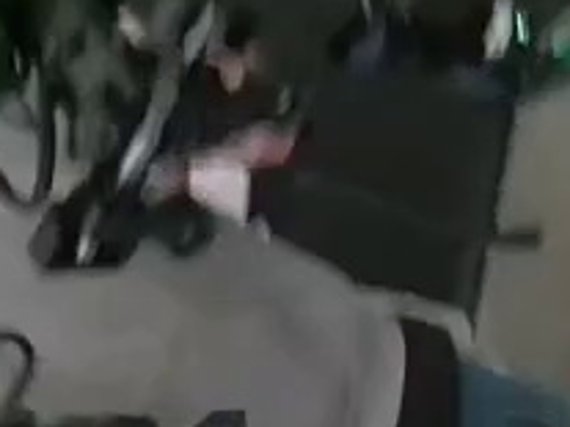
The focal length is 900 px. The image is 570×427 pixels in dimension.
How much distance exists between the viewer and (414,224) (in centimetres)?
210.0

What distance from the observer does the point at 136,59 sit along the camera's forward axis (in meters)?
0.51

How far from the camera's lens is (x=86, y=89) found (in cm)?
51.3

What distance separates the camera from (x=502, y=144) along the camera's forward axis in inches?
85.89

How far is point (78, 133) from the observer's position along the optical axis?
51.8cm

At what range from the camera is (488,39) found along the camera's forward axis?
61.1 centimetres

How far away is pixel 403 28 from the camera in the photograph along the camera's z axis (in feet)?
1.96

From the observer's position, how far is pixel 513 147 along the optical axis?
88.13 inches

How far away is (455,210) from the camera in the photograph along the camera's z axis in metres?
2.12
